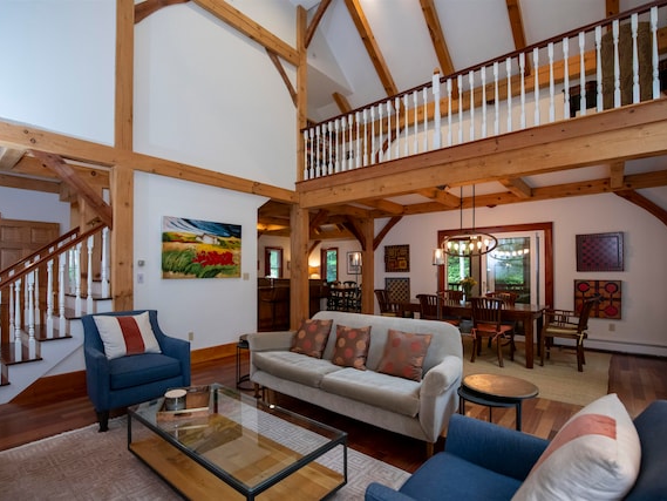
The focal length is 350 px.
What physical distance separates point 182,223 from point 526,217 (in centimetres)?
601

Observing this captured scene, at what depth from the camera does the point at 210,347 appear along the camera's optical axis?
4.92m

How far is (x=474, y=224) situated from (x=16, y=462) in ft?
23.7

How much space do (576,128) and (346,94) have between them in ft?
16.8

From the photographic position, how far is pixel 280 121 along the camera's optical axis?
19.8 feet

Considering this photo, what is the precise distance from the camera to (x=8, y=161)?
13.7ft

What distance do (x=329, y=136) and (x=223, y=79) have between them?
1860 mm

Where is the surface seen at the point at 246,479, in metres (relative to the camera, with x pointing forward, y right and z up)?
(1.64, -0.41, -1.08)

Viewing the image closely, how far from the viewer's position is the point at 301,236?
6.11m

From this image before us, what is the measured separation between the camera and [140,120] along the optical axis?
4251 millimetres

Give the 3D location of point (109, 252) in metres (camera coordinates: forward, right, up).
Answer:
(4.02, -2.65, -0.03)

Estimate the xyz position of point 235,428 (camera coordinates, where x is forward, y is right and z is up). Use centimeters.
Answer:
(218, -62, -112)

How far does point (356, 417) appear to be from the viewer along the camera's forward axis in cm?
266

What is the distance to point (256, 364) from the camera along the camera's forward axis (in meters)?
3.38

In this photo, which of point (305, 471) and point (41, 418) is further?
point (41, 418)

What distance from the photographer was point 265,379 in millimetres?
3302

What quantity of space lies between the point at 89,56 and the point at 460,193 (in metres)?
5.98

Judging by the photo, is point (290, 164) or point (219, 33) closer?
point (219, 33)

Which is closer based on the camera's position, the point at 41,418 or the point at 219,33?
the point at 41,418

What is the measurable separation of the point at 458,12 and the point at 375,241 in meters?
4.70

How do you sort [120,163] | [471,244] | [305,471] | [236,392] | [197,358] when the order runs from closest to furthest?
[305,471] < [236,392] < [120,163] < [197,358] < [471,244]

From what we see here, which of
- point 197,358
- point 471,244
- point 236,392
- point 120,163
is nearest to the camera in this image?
point 236,392

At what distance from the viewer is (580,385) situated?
4.12 m
